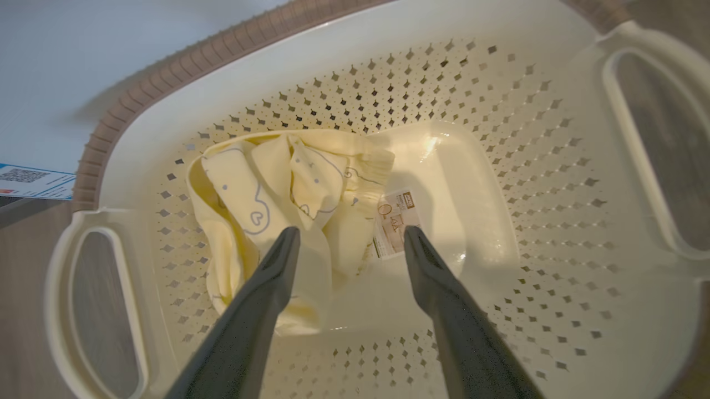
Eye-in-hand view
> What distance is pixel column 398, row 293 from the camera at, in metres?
Maybe 0.254 m.
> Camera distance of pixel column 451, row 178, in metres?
It's about 0.242 m away.
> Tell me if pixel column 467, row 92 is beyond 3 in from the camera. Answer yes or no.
Yes
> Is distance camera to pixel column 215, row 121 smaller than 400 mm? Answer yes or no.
Yes
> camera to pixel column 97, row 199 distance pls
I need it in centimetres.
18.2 cm.
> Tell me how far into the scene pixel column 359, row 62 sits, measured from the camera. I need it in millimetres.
Pixel column 359, row 62 sits about 178 mm away.
